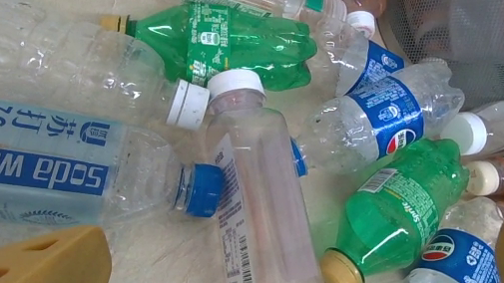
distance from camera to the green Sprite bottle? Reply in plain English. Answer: Seen from the camera, the green Sprite bottle lies at a depth of 10.5 inches.
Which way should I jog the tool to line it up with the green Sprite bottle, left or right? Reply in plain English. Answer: Measured against the claw, the green Sprite bottle lies right.
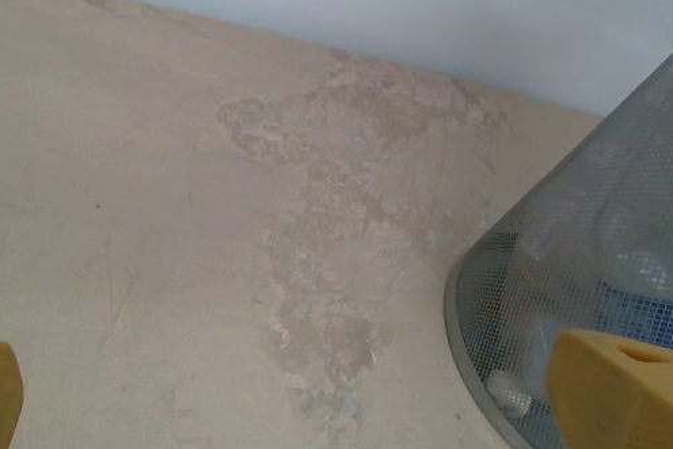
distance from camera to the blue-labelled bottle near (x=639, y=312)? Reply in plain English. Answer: Seen from the camera, the blue-labelled bottle near (x=639, y=312) lies at a depth of 11.1 inches.
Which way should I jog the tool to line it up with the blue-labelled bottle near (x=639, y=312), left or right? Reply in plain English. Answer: Measured against the claw, the blue-labelled bottle near (x=639, y=312) lies right.
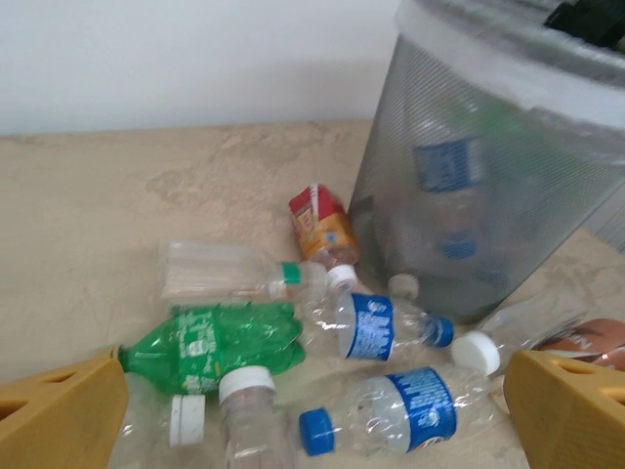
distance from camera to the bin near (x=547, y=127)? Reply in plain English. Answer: Seen from the camera, the bin near (x=547, y=127) lies at a depth of 9.8 inches.
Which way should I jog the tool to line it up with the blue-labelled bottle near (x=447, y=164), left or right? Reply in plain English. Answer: Measured against the claw, the blue-labelled bottle near (x=447, y=164) lies right.
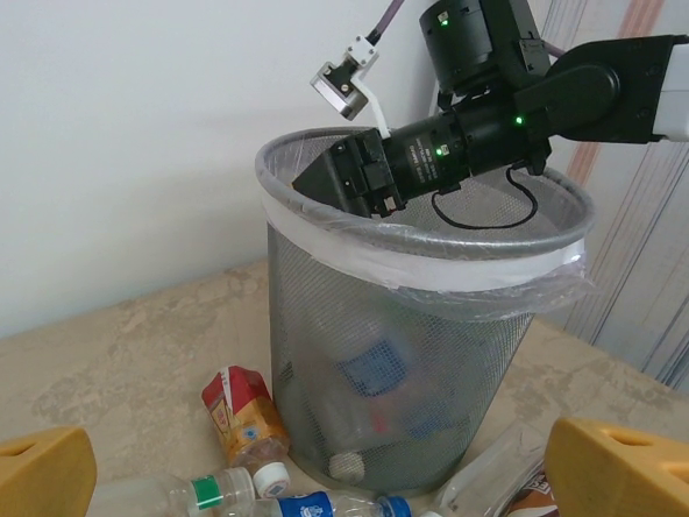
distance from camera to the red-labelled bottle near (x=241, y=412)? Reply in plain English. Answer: Seen from the camera, the red-labelled bottle near (x=241, y=412) lies at a depth of 16.6 inches.
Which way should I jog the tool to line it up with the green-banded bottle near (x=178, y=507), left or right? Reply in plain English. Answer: Measured against the claw, the green-banded bottle near (x=178, y=507) lies left.
